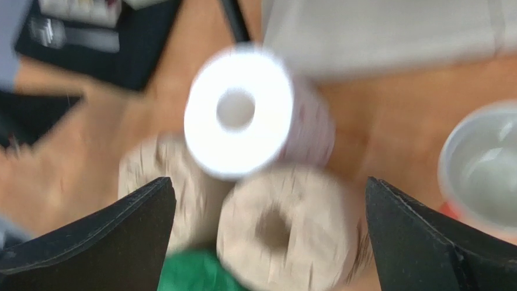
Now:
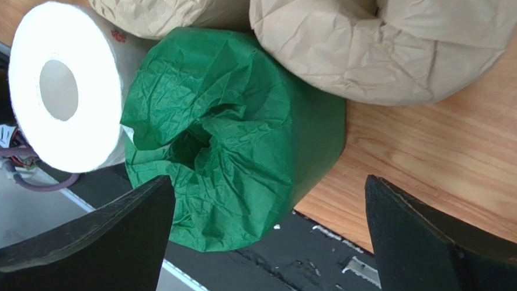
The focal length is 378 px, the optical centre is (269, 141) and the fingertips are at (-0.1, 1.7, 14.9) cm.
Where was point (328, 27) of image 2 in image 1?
[257, 255]
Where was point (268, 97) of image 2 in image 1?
out of view
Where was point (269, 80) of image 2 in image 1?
[226, 287]
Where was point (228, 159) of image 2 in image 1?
out of view
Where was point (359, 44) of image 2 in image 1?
[274, 265]
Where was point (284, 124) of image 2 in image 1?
out of view
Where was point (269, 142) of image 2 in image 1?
out of view
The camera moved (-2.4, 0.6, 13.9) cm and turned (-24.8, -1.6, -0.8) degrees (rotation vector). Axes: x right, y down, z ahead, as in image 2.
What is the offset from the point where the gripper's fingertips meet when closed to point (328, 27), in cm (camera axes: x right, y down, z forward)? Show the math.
In image 1: (257, 255)
Lens distortion: small
With the camera's turn undone = (257, 255) rotated by (24.8, 1.6, 0.8) degrees = (268, 88)
Shift in y = 88 - 27 = 61 px
Pixels from centre = 88 - 141 = -53 px
Depth = (focal length * move down - pixels from centre * move ahead) / shift = (378 * 0.6 - (-53) * 13.9) / 61 = (226.8 - (-736.7)) / 61 = 963.5 / 61 = 15.8 cm
Right of the camera = (x - centre x) * depth / focal length = (328 - 269) * 15.8 / 378 = 2.5 cm
Down from the camera = (y - centre y) * depth / focal length = (27 - 141) * 15.8 / 378 = -4.8 cm
From the fingertips = (right, down, depth) - fingertips = (2.5, -4.8, 15.8) - (-0.1, 1.7, 14.9) = (2.6, -6.5, 0.9) cm
Between the fingers? no
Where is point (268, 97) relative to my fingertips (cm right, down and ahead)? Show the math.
In image 1: out of view, so can't triangulate
Estimated depth ≈ 17.3 cm
Right of the camera = (x - centre x) * depth / focal length = (268 - 269) * 17.3 / 378 = 0.0 cm
Down from the camera = (y - centre y) * depth / focal length = (97 - 141) * 17.3 / 378 = -2.0 cm
From the fingertips = (right, down, depth) - fingertips = (0.0, -2.0, 17.3) - (-0.1, 1.7, 14.9) = (0.1, -3.7, 2.4) cm
Between the fingers? no
